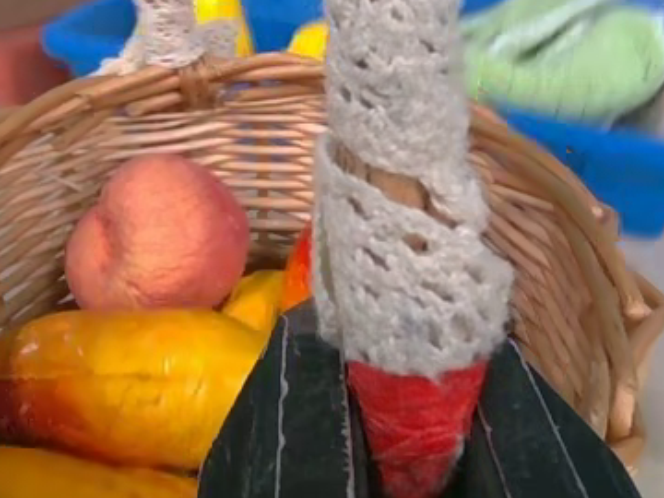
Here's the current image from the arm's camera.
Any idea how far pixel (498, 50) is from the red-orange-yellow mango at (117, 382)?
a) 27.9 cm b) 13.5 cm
a)
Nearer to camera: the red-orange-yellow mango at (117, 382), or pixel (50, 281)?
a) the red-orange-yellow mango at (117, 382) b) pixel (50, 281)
a)
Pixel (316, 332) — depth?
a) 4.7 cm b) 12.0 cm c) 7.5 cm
c)
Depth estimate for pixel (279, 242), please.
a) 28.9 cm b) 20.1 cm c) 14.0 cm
a)
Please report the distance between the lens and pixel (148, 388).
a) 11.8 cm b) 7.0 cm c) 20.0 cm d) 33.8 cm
c)
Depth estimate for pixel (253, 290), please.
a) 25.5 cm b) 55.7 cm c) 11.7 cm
a)
